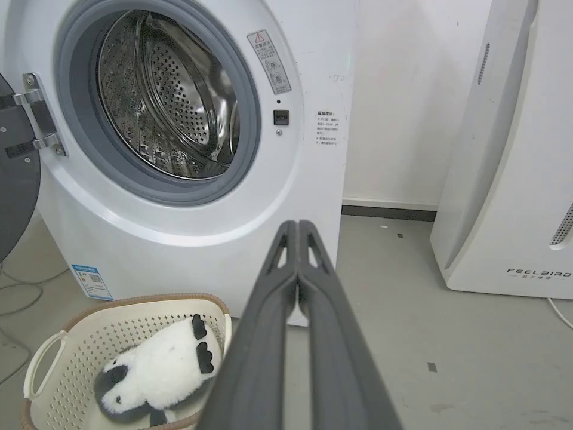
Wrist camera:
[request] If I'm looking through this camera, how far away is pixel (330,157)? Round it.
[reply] About 42 centimeters
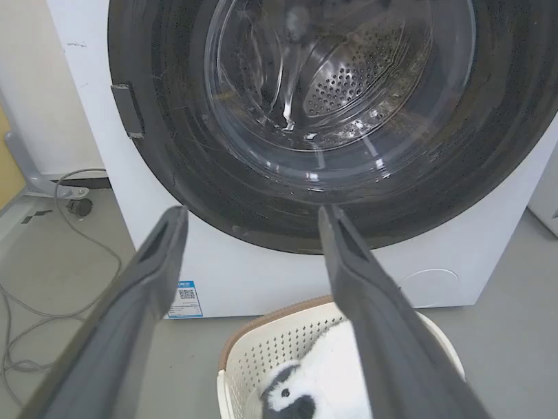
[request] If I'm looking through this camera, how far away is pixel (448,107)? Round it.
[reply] About 41 centimeters
